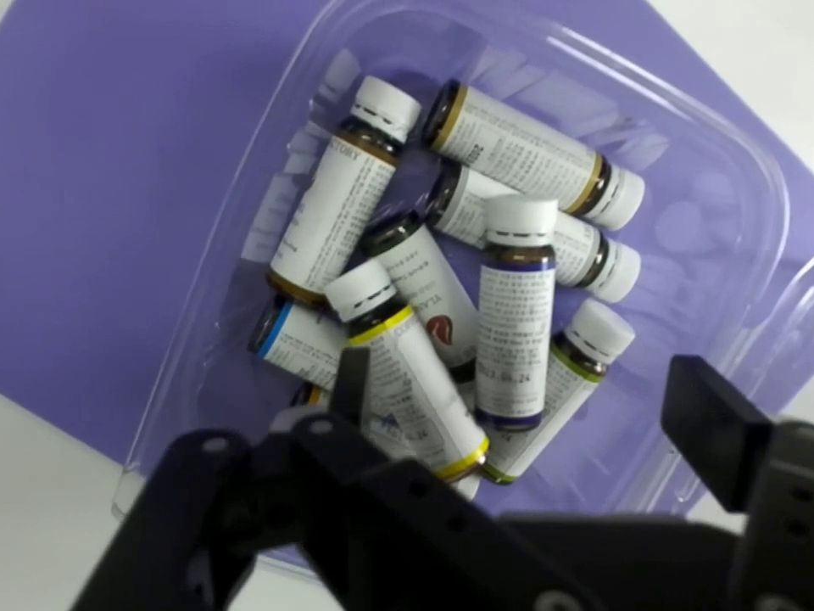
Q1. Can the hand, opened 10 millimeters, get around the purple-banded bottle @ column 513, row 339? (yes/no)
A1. No.

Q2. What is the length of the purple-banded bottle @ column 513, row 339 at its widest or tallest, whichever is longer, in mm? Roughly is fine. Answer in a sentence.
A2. The real-world length of the purple-banded bottle @ column 513, row 339 comes to approximately 82 millimeters.

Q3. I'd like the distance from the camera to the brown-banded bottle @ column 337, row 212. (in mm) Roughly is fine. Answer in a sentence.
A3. The brown-banded bottle @ column 337, row 212 appears at a camera distance of 205 millimeters.

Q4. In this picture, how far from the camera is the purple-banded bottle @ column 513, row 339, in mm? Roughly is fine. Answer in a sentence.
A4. The estimated depth of the purple-banded bottle @ column 513, row 339 from the camera is 204 millimeters.

